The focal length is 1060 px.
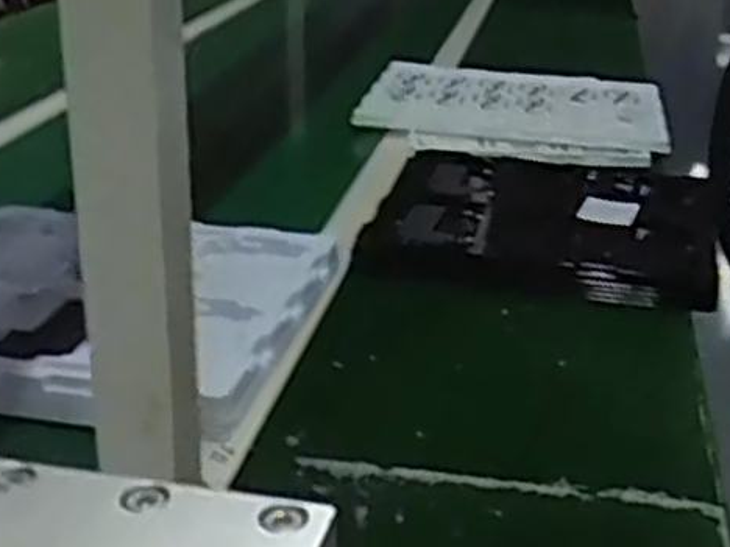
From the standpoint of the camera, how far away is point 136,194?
484mm

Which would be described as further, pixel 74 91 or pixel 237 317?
pixel 237 317

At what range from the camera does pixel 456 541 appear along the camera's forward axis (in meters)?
0.582

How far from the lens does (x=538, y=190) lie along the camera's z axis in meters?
1.063

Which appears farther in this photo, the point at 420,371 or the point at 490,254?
the point at 490,254

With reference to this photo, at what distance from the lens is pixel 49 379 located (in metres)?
0.686

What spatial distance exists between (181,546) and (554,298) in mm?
688

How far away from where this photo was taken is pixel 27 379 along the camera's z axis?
0.686m

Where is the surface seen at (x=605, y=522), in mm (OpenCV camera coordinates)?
(140, 145, 605)

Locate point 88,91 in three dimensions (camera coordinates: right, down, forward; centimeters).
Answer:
(-11.9, -7.9, 46.9)

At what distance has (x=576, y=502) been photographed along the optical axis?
0.623 metres

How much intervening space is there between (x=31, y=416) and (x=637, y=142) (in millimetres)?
809

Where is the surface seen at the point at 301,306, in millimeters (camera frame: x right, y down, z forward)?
(-48, 25, 814)

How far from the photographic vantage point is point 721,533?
59.7 centimetres

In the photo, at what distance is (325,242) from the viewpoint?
34.37 inches

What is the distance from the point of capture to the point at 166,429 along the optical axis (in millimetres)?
522

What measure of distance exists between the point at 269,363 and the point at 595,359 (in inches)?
9.87

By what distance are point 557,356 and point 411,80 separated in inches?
27.14

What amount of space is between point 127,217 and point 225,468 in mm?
218

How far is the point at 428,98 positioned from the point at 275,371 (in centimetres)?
69.7

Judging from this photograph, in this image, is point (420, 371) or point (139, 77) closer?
point (139, 77)

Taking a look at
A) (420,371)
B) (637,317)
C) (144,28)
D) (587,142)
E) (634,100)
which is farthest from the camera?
(634,100)

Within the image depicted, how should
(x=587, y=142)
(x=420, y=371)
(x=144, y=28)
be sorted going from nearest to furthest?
(x=144, y=28)
(x=420, y=371)
(x=587, y=142)
